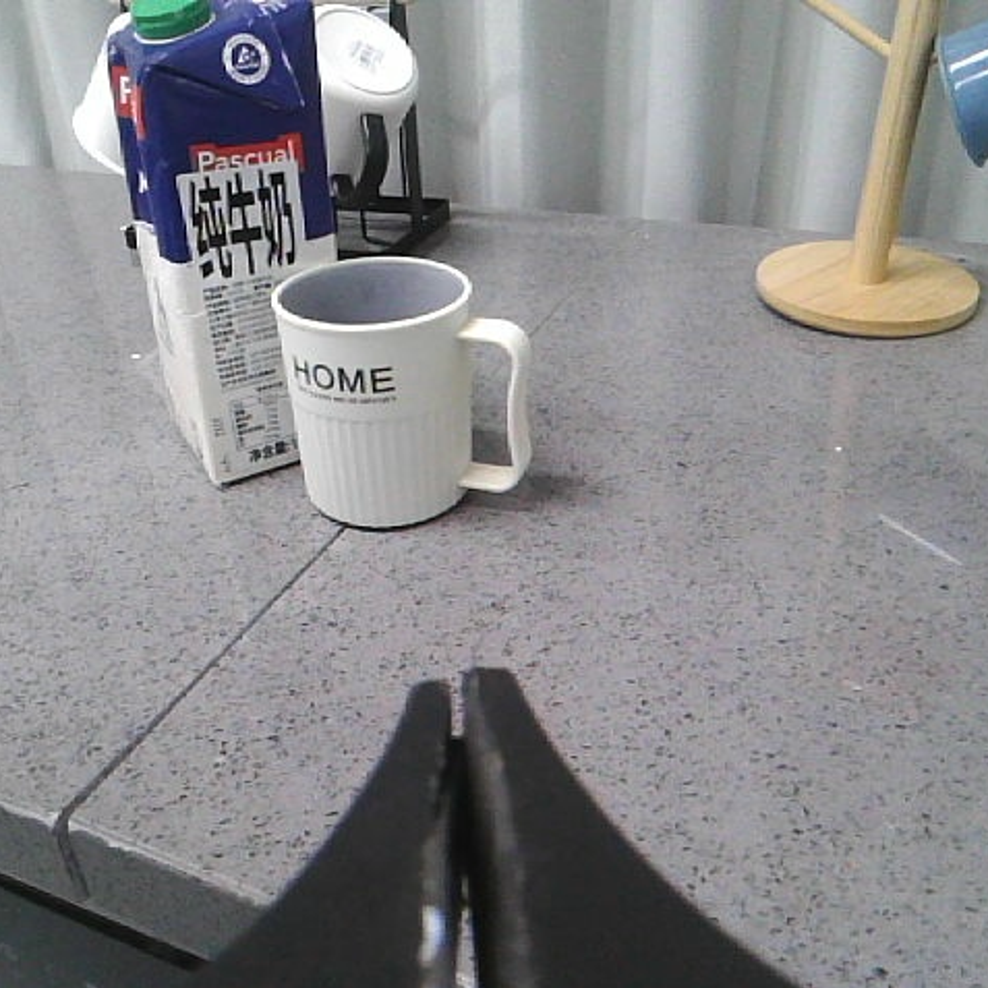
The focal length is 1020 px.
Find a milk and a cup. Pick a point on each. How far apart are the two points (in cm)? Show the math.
Milk: at (228, 230), depth ~ 41.9 cm
Cup: at (384, 390), depth ~ 40.4 cm
Offset in the image plane ~ 9.3 cm
Depth offset = 41.9 - 40.4 = 1.5 cm
Straight-line distance = sqrt(offset in the image plane**2 + depth offset**2) = sqrt(9.3**2 + 1.5**2) = 9.4 cm
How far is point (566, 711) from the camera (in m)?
0.344
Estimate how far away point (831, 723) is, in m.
0.334
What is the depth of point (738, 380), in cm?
55.0
